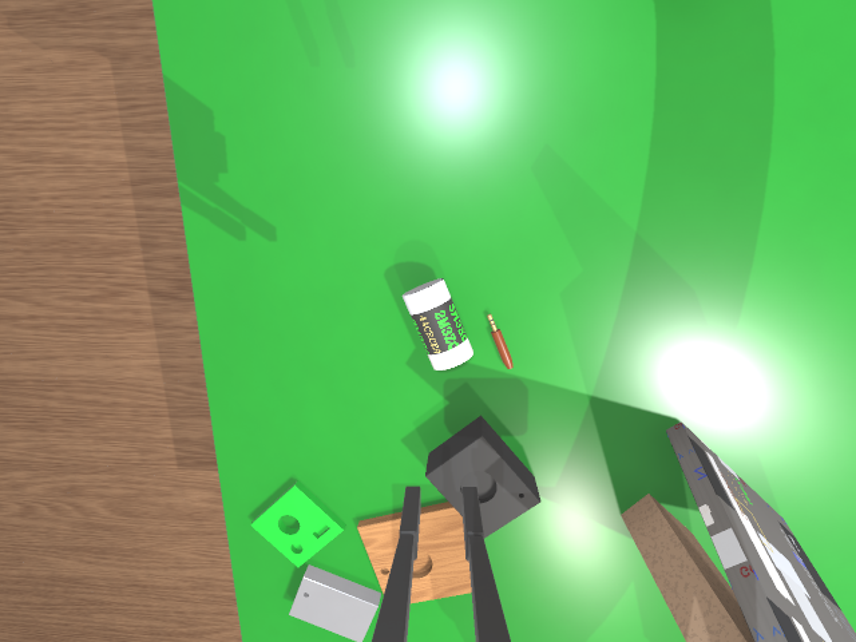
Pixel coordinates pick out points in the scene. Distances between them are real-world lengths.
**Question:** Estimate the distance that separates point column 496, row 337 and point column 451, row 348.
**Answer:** 4 centimetres.

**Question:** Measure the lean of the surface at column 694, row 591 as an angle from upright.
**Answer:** 0°.

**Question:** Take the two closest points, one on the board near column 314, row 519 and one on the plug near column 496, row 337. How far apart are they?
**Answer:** 21 centimetres.

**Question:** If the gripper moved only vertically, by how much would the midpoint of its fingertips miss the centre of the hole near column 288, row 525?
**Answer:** 22 centimetres.

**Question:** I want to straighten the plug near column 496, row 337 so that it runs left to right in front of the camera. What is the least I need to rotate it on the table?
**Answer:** 67°.

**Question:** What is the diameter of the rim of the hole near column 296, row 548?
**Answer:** 1 centimetre.

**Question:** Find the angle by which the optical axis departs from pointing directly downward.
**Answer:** 15°.

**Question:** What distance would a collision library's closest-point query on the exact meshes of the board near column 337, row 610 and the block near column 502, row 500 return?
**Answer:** 13 centimetres.

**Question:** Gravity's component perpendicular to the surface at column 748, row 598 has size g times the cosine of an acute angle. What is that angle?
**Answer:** 90°.

